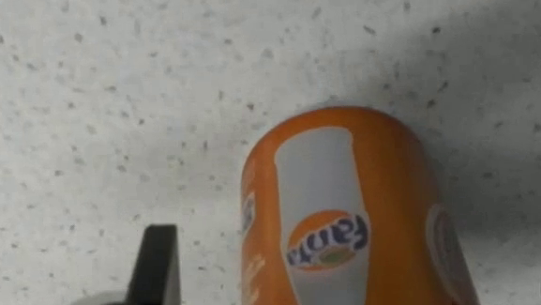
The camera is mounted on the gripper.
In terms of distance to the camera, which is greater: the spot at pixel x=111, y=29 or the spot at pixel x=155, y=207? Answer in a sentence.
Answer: Of the spot at pixel x=111, y=29 and the spot at pixel x=155, y=207, the camera is farther from the spot at pixel x=155, y=207.
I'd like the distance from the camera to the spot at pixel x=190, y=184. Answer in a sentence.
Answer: The spot at pixel x=190, y=184 is at a depth of 213 mm.
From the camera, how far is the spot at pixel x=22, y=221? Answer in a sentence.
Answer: Measured from the camera, the spot at pixel x=22, y=221 is 220 mm away.
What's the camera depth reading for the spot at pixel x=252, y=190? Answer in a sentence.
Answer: The camera sees the spot at pixel x=252, y=190 at a depth of 190 mm.
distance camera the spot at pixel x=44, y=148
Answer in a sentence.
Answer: Along the camera's viewing axis, the spot at pixel x=44, y=148 is 202 mm out.
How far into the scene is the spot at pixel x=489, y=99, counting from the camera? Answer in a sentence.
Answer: From the viewpoint of this photo, the spot at pixel x=489, y=99 is 198 mm away.
